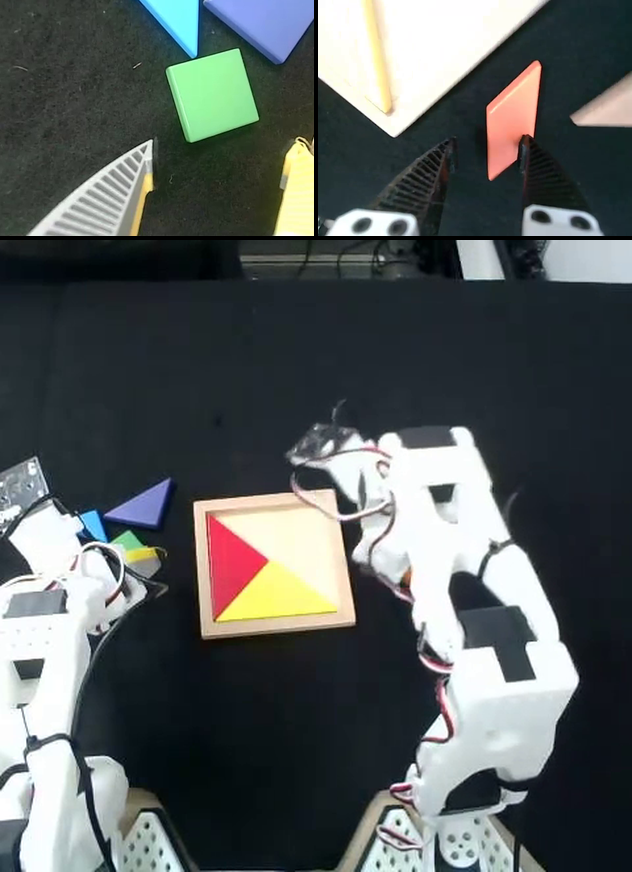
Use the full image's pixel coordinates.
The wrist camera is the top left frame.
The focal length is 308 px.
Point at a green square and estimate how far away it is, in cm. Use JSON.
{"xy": [213, 95], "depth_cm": 13.9}
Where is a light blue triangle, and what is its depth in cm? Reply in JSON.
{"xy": [169, 4], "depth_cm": 13.6}
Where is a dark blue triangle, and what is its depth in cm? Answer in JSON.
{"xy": [271, 15], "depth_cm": 14.4}
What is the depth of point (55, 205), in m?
0.138
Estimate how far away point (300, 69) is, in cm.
15.5
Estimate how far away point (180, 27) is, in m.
0.137
